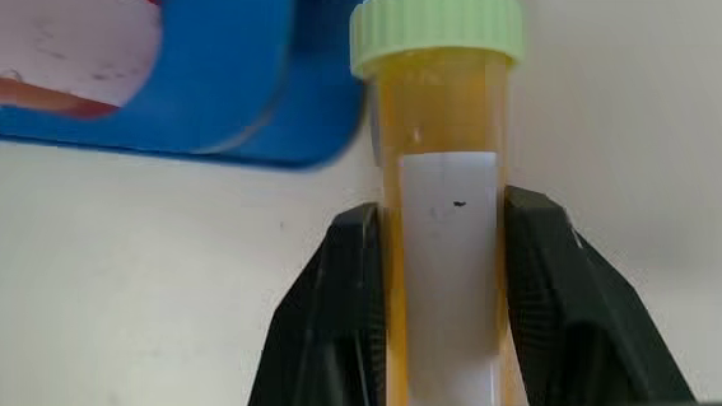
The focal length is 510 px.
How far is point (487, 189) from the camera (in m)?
0.088
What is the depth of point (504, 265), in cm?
9.2
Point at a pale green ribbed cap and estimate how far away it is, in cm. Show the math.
Pixel: (447, 14)
Edges: (351, 34), (520, 17)
Size in the image = √((520 − 351)² + (34 − 17)²) = 170 px
True size ≈ 3.0 cm
Distance = focal length × true size ÷ size in the image = 510 × 3.0 ÷ 170 = 9.0 cm
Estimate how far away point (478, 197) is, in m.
0.088
